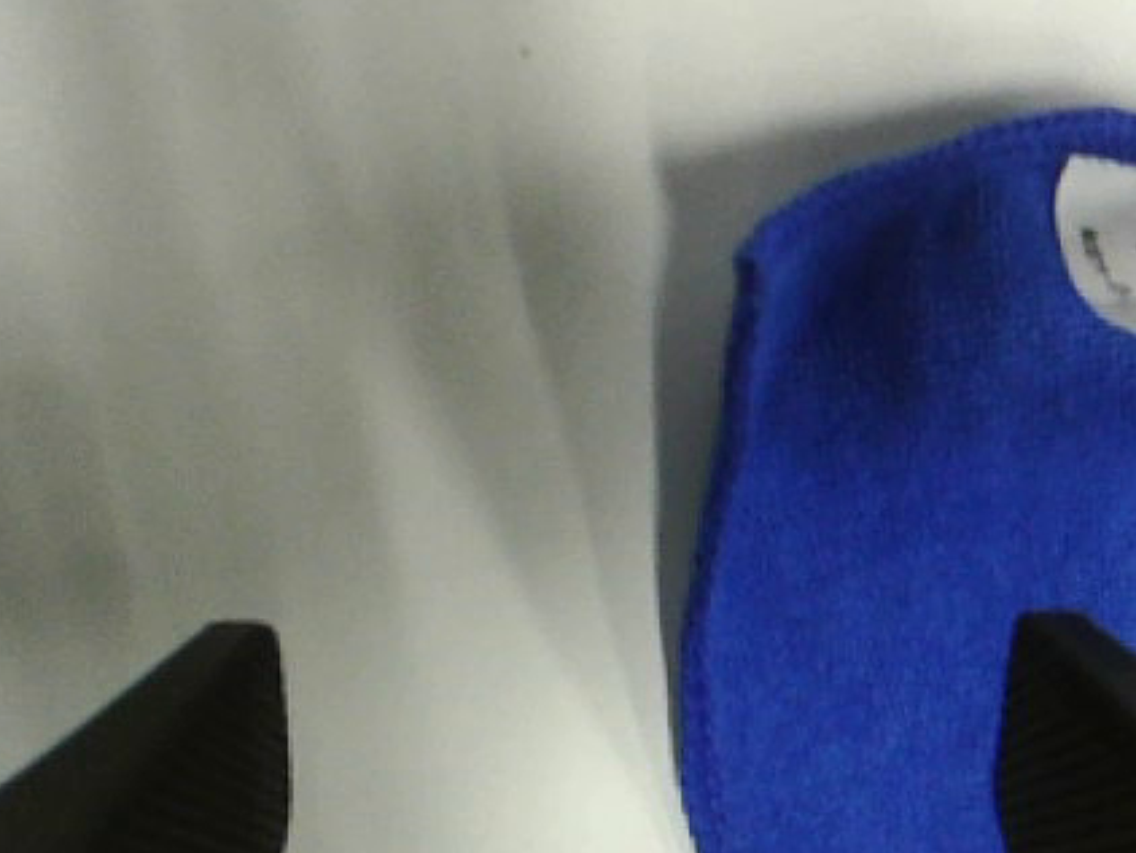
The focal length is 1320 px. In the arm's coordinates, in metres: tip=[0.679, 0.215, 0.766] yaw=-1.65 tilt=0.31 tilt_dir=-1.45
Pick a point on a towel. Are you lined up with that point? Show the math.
Towel: at (1000, 587)
Where the gripper would land: (542, 551)
Offset right in the picture ≈ 0.061 m
Offset up in the picture ≈ -0.012 m
Picture right, in the arm's axes = (cos(yaw), sin(yaw)) = (cos(-1.65), sin(-1.65)) = (-0.079, -0.997)
Picture up, in the arm's axes = (-sin(yaw), cos(yaw)) = (0.997, -0.079)
Move = offset right × picture right + offset up × picture up = 0.061 × (-0.079, -0.997) + (-0.012) × (0.997, -0.079) = (-0.017, -0.060) m
New position = tip + move = (0.679, 0.215) + (-0.017, -0.060) = (0.662, 0.155) m
Length of the move = √((-0.017)² + (-0.060)²) = 0.062 m
Lined up (within 0.02 m)? 0.062 ≥ 0.02, so no
